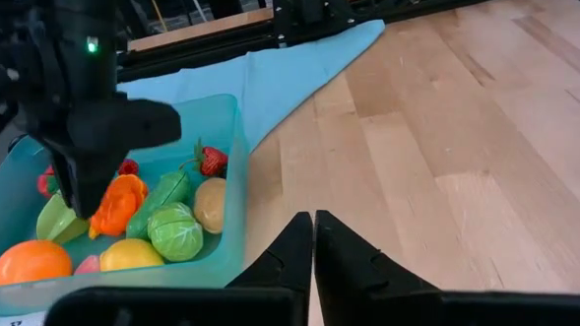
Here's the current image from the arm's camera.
Q: depth of the strawberry at [212, 161]
Report lengths in millimetres. Just the number.
A: 324
Q: Compare the depth of the cabbage at [176, 230] and the teal tupperware at [225, 122]. Which is farther?
A: teal tupperware
Q: does the surface at [347, 278] sit closer to the lens than the surface at [280, 14] does
Return a boolean.
A: True
Q: Could you estimate how far the surface at [394, 7] is from the camera? Report lengths in millimetres. Just the number.
A: 481
Q: Tell me the distance from the camera to the surface at [191, 323]. Report lengths in millimetres. Just the number.
A: 35
Q: Can you measure the cabbage at [176, 230] to the teal tupperware at [225, 122]? Report lengths in millimetres. Just the number.
A: 138
